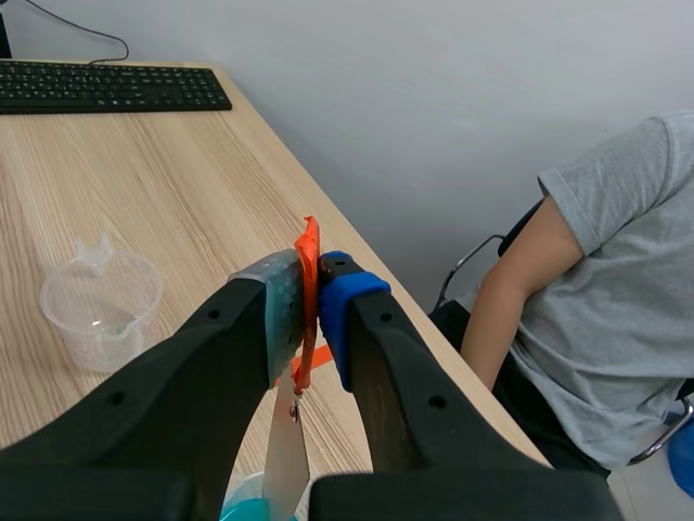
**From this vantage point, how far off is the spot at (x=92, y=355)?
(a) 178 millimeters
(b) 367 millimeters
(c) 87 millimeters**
(b) 367 millimeters

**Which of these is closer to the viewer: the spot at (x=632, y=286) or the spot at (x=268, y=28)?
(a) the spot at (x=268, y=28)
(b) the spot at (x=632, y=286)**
(b) the spot at (x=632, y=286)

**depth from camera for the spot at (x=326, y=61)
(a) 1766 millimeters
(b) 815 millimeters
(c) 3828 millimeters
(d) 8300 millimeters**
(b) 815 millimeters

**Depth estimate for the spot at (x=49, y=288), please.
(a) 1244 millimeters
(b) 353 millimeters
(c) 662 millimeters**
(b) 353 millimeters

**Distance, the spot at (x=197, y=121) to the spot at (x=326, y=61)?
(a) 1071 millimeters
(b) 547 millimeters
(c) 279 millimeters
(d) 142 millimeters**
(c) 279 millimeters

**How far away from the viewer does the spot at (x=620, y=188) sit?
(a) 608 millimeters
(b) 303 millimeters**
(a) 608 millimeters

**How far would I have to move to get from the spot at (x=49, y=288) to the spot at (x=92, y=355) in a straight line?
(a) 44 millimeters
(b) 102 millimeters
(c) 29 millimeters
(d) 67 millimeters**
(d) 67 millimeters

